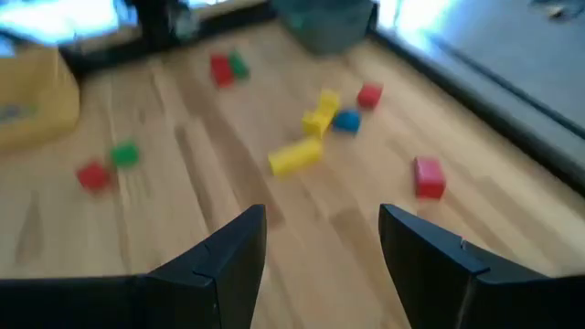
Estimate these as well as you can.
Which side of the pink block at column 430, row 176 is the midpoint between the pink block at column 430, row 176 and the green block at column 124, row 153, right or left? left
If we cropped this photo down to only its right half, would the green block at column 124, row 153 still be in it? no
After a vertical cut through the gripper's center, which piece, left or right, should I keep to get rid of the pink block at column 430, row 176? left
